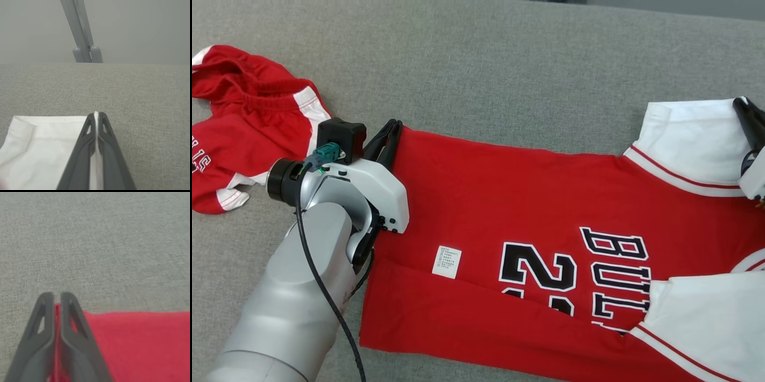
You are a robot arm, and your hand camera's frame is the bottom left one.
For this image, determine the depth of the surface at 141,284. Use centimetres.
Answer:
17.5 centimetres.
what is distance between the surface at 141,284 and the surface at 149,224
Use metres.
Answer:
0.070 metres.
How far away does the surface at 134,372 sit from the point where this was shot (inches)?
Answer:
5.3 inches.
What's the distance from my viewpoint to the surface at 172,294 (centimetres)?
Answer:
17.2 centimetres.
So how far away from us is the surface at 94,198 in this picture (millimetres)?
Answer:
247 millimetres.
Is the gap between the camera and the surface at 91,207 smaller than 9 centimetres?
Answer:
No.
